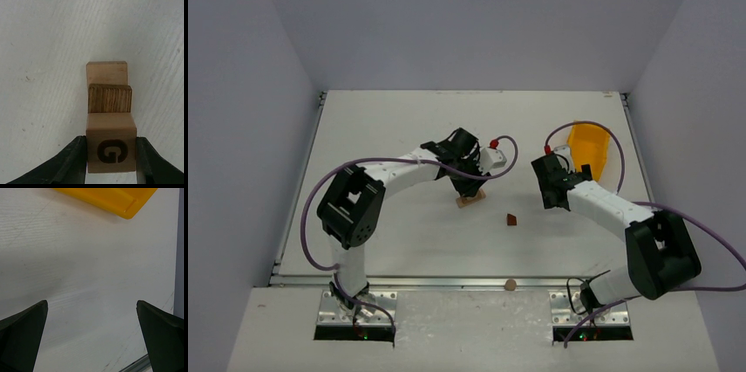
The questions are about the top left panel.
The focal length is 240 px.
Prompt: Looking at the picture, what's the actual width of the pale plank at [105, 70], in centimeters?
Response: 1.7 centimeters

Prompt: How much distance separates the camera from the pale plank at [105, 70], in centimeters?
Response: 17.6 centimeters

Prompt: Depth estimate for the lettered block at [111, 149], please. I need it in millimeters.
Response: 148 millimeters

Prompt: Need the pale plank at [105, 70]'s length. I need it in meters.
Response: 0.030 meters

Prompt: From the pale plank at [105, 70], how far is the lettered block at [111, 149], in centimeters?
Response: 6.0 centimeters

